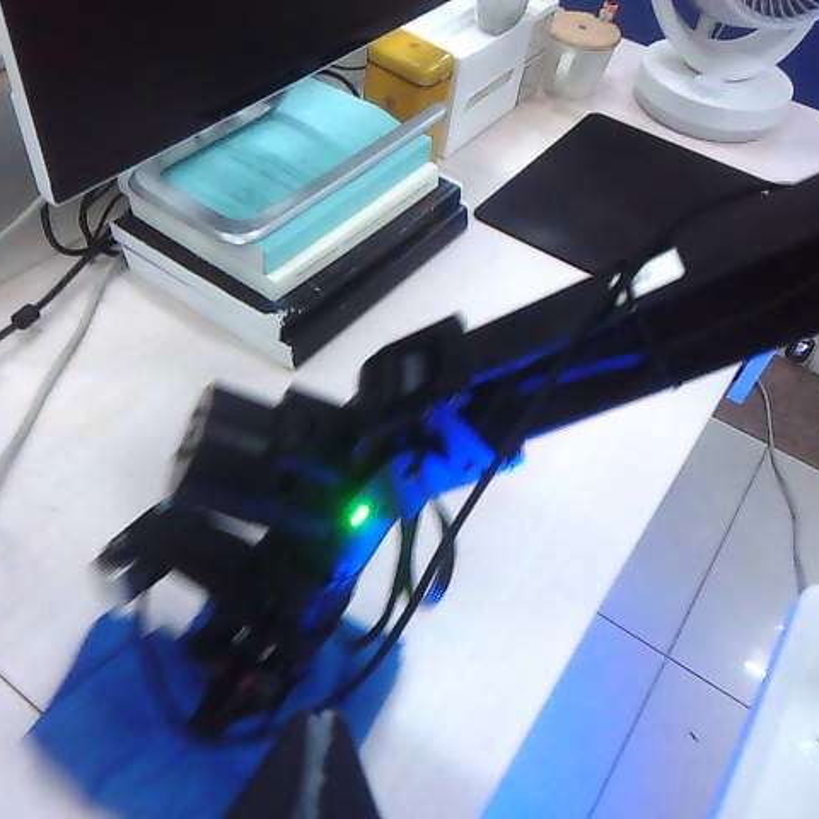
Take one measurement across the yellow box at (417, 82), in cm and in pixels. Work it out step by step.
Real span: about 9.5 cm
Endpoints: (369, 59), (449, 98)
Apparent span = sqrt((449 - 369)^2 + (98 - 59)^2) = 89 px
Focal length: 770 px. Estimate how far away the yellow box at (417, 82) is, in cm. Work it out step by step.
Distance = focal length * real span / apparent span = 770 * 9.5 / 89 = 82.2 cm
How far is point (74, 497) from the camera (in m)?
0.585
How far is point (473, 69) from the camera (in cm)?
87.9
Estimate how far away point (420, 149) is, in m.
0.781
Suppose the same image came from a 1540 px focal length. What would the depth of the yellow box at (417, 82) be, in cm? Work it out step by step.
Distance = focal length * real span / apparent span = 1540 * 9.5 / 89 = 164.4 cm
